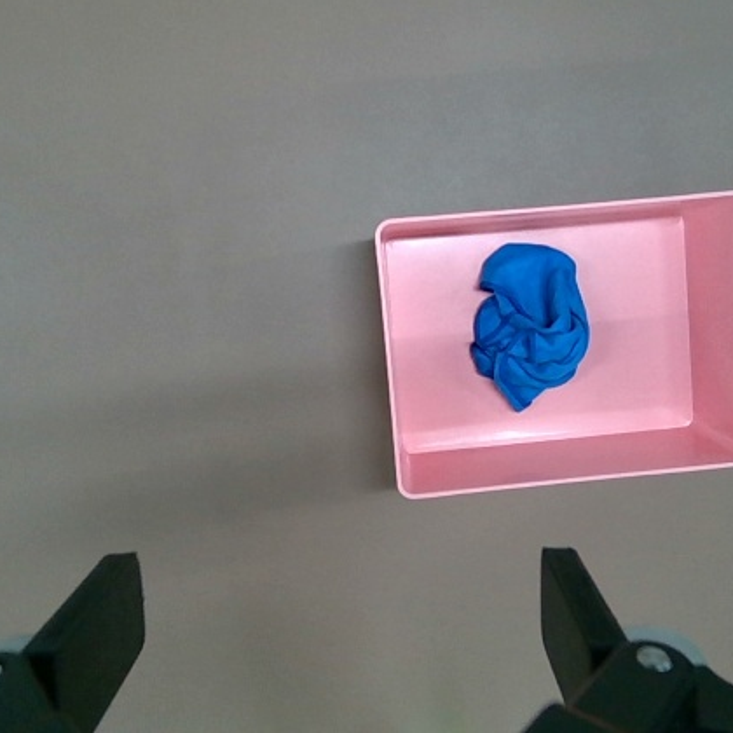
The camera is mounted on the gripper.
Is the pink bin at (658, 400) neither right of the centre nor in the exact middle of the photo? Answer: no
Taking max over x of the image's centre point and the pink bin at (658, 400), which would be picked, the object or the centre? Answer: the object
